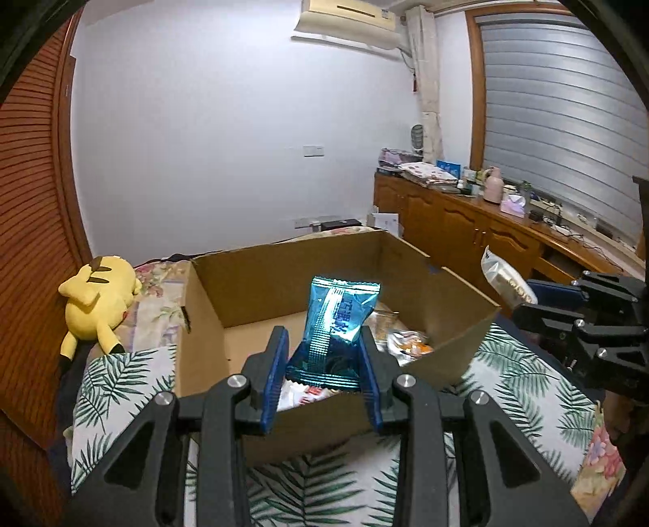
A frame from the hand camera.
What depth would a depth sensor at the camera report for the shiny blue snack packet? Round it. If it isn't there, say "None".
12 centimeters
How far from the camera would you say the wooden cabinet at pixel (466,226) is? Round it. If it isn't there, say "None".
135 centimeters
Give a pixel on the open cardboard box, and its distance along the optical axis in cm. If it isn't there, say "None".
(211,291), 33 centimeters
